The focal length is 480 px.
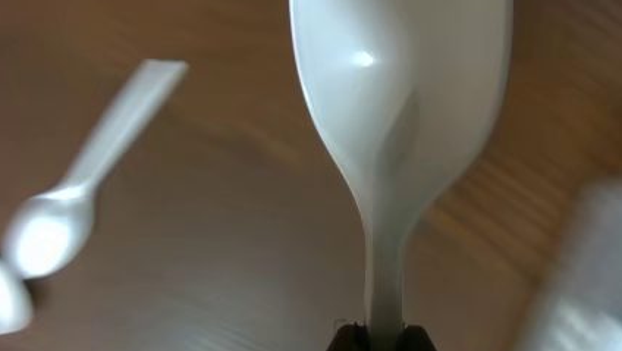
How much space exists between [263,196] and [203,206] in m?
0.040

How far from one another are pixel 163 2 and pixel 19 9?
93 mm

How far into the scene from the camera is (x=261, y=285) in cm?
32.7

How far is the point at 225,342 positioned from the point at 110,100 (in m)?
0.178

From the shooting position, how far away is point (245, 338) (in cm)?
32.5

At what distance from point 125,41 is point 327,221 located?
182mm

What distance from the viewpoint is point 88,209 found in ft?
1.095

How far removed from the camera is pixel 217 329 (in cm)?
32.6

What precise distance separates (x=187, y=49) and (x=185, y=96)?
0.032 metres

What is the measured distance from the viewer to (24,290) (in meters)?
0.331

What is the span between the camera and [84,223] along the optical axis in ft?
1.092

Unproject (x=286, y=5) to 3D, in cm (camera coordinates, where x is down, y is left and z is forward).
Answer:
(-11.8, 1.6, 33.8)

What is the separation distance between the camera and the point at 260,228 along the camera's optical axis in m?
0.329

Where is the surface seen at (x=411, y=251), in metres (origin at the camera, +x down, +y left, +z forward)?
(0.053, -0.070, 0.324)

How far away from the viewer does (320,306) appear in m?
0.324

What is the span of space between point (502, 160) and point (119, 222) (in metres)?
0.264

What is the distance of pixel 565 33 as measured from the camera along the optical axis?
1.079 ft

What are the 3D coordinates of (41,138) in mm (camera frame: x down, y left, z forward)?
(-24, 175, 338)
